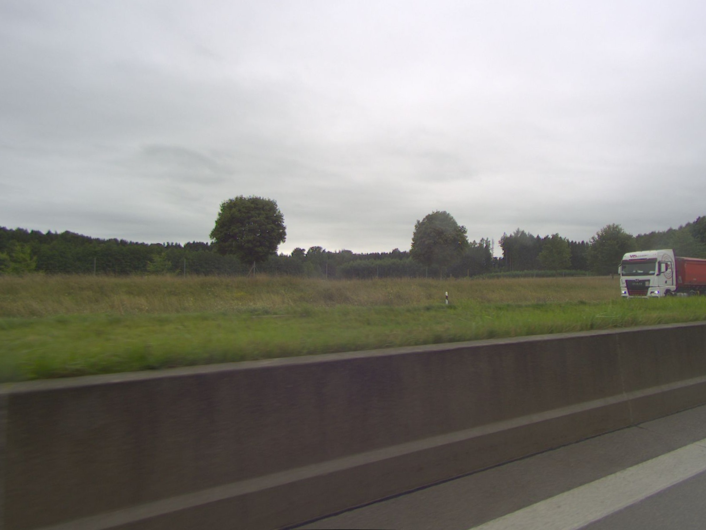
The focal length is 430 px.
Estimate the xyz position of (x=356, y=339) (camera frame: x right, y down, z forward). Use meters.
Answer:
(0.02, 0.55, 3.32)

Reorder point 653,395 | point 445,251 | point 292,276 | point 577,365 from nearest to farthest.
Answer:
point 577,365, point 653,395, point 292,276, point 445,251

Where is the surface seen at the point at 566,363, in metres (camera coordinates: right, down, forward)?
(2.03, 0.90, 4.15)

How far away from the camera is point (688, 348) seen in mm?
5472

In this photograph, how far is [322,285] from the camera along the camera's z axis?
97.8 ft

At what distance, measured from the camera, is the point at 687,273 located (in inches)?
1286

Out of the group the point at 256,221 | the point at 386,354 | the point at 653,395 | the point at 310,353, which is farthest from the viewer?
the point at 256,221

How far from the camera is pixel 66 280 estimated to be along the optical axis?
23525 millimetres

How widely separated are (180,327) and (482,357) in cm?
287

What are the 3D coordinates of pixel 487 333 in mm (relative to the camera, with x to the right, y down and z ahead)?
(1215, 594, 3956)

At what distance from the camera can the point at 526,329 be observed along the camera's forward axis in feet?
14.0

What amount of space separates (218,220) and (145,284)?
512 inches

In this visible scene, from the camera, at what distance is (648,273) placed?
30.9 meters

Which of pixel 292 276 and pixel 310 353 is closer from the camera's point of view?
pixel 310 353

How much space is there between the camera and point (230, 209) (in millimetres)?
36948

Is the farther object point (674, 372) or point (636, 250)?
point (636, 250)

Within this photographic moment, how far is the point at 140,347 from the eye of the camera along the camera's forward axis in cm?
289

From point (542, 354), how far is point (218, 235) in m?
35.9

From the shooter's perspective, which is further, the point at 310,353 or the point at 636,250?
the point at 636,250

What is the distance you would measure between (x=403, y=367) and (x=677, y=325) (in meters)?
4.28

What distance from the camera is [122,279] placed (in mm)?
25310

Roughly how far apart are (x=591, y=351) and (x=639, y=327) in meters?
1.07

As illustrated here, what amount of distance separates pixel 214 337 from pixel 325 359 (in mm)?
1096
